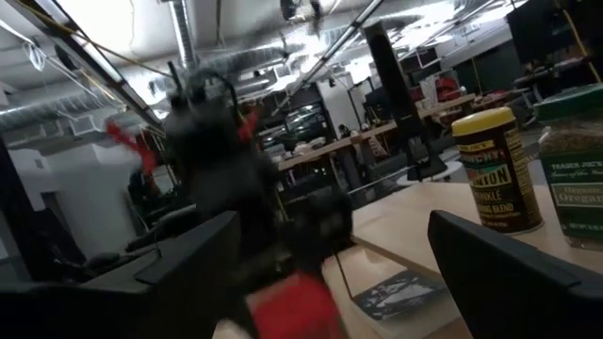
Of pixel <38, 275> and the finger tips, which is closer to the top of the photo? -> the finger tips
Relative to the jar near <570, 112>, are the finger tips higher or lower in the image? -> lower
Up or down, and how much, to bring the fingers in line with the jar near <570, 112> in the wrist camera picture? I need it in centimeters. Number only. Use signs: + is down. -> -2.2
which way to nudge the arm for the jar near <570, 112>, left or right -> right
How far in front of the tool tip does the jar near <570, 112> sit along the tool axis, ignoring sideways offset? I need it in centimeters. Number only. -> 10.2
